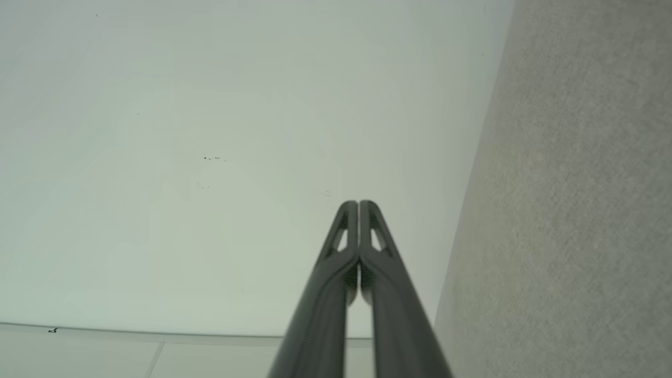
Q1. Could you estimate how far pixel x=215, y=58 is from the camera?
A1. 588 millimetres

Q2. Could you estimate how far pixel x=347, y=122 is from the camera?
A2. 635 millimetres

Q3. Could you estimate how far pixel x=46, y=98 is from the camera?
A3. 664 millimetres

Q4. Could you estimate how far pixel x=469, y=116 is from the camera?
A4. 600 millimetres

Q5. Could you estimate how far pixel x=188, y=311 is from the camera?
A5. 1022 millimetres

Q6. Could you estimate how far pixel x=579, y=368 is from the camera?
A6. 188 millimetres

